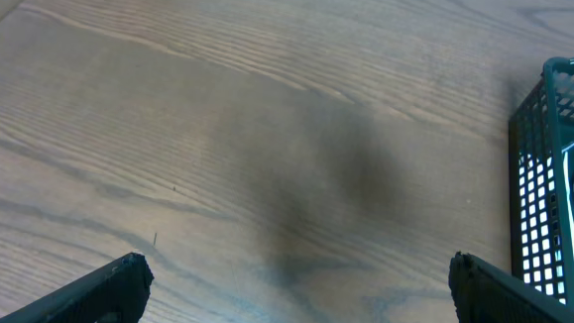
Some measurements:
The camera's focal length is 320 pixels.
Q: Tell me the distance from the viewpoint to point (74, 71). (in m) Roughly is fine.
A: 0.43 metres.
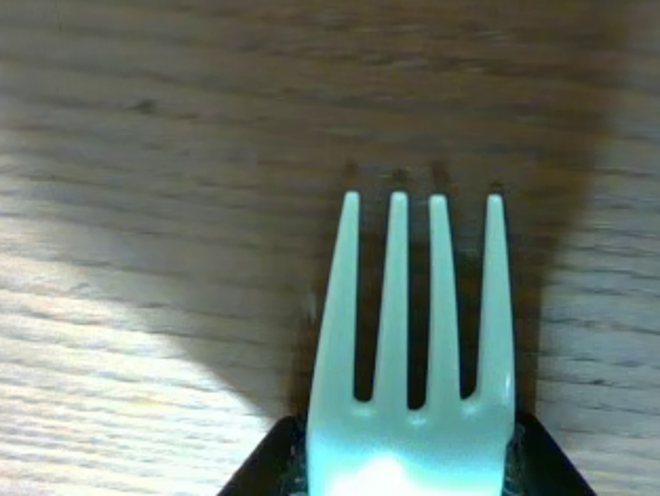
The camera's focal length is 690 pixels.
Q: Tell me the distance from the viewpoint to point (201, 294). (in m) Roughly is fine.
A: 0.09 metres.
